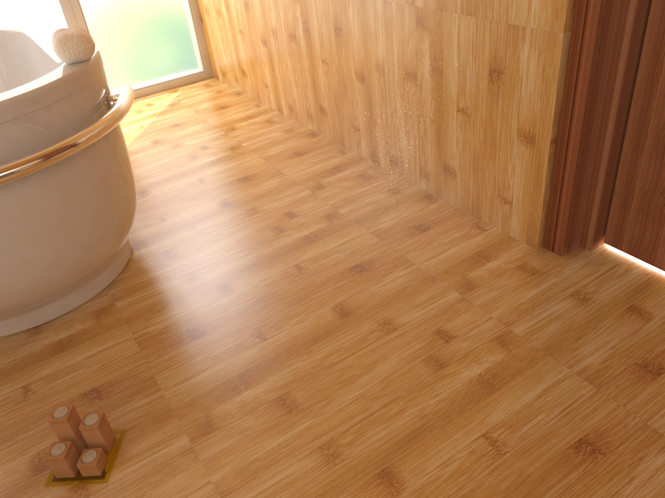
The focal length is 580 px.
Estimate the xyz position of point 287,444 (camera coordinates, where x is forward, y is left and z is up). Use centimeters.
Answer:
(129, 10, -44)

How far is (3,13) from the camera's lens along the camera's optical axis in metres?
2.97

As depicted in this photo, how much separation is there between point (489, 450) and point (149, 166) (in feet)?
6.54

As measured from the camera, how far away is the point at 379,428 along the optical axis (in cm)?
130

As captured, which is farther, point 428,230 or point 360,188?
point 360,188

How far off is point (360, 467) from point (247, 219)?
3.75 ft

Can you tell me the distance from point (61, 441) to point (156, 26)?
2769 mm

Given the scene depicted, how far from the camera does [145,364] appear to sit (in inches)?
61.0

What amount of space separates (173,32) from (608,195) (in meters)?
2.76

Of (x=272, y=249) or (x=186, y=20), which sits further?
(x=186, y=20)

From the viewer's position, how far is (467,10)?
167 cm

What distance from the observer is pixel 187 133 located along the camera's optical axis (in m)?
2.91

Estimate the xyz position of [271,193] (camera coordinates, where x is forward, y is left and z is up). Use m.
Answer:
(2.29, 0.24, 0.22)

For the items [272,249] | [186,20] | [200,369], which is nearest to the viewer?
[200,369]

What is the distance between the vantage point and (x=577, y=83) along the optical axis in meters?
1.49

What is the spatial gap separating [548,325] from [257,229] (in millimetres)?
1042

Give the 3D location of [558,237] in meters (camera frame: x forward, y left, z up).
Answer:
(1.74, -0.68, 0.04)

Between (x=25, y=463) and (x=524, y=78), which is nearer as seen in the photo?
(x=25, y=463)

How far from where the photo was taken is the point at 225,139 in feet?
9.17

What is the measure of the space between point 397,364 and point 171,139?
1896mm

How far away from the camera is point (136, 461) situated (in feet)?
4.24

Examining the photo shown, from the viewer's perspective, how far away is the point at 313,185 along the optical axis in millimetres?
2307

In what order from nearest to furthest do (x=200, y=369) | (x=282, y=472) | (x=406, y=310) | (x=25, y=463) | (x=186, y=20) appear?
1. (x=282, y=472)
2. (x=25, y=463)
3. (x=200, y=369)
4. (x=406, y=310)
5. (x=186, y=20)
